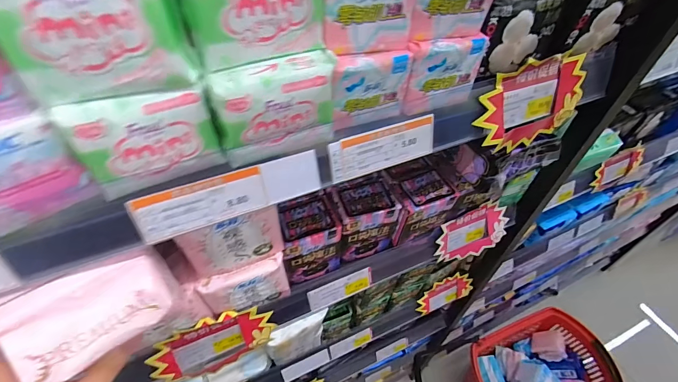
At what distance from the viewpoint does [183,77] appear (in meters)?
0.205

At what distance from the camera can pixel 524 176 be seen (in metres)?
0.530

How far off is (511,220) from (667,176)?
1027mm

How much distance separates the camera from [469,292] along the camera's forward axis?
81.4 centimetres

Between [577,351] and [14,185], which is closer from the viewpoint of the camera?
[14,185]

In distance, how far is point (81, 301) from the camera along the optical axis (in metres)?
0.235

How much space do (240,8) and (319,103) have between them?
79 millimetres

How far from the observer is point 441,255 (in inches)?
21.25

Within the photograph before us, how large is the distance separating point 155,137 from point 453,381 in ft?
5.390

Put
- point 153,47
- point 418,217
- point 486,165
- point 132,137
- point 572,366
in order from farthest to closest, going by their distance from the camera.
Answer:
point 572,366 > point 418,217 > point 486,165 > point 132,137 > point 153,47

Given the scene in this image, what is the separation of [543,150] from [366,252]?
272 millimetres

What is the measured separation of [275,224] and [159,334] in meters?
0.198

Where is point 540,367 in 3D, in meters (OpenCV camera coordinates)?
(0.708, 0.620, 1.170)

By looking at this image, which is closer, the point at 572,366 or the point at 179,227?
the point at 179,227

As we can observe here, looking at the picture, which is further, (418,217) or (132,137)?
(418,217)

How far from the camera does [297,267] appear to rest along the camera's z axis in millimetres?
437

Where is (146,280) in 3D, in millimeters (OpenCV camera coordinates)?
(-143, 67, 248)

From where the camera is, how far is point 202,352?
427 mm

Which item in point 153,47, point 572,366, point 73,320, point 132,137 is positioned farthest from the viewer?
point 572,366

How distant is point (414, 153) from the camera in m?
0.318

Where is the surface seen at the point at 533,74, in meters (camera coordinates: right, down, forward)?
(0.203, -0.121, 0.346)

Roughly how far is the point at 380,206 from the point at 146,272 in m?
0.274

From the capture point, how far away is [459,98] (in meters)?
0.321
